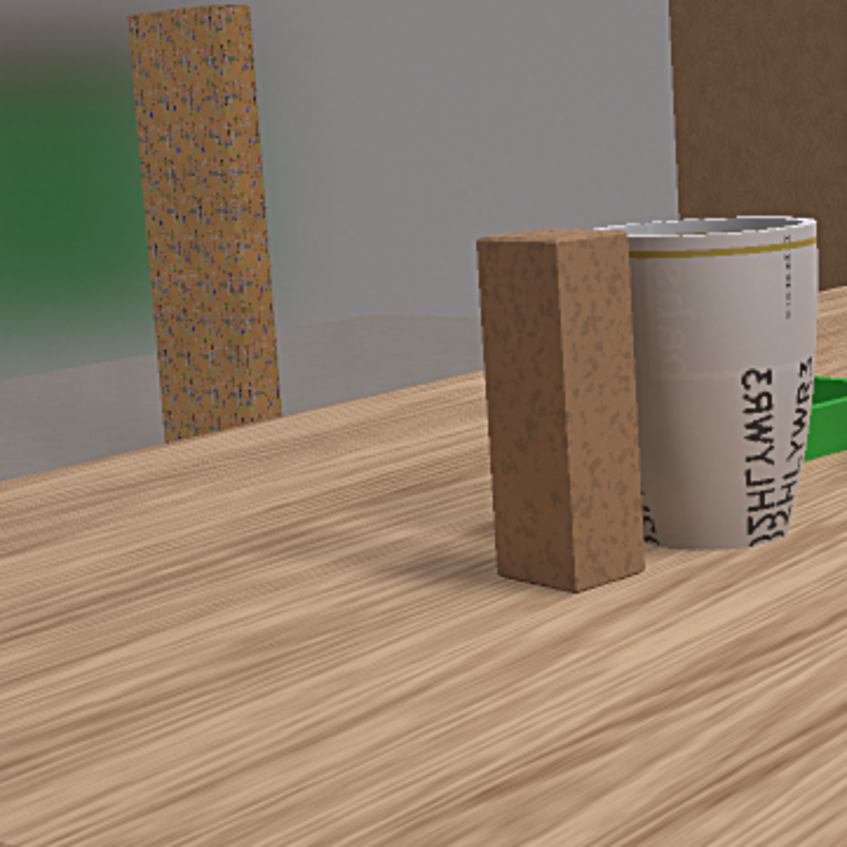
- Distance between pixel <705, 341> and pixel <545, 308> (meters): 0.041 meters
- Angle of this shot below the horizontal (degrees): 10 deg
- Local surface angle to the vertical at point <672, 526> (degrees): 14 deg
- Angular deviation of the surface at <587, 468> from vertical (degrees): 0 deg
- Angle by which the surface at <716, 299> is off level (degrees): 88 deg
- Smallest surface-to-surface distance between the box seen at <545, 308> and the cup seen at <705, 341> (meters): 0.010 meters
